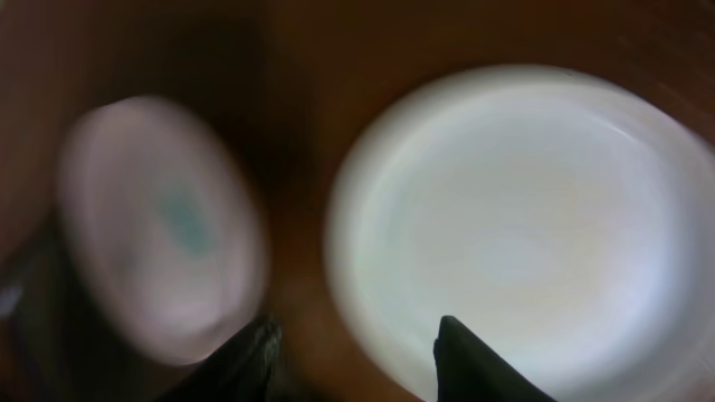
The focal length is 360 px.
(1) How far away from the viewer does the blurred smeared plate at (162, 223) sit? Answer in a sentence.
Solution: Measured from the camera, the blurred smeared plate at (162, 223) is 29.5cm away.
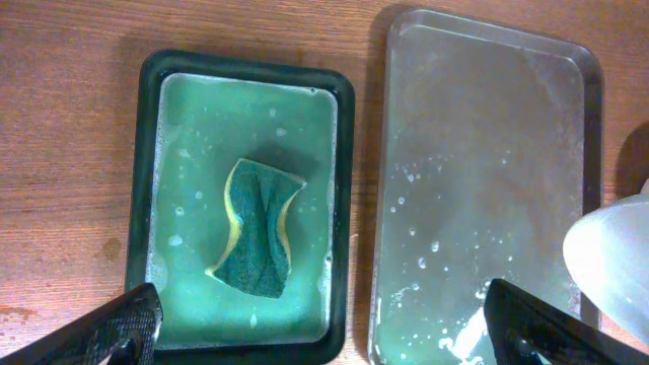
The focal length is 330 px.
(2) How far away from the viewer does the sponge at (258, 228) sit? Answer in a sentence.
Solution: Measured from the camera, the sponge at (258, 228) is 30.5cm away.
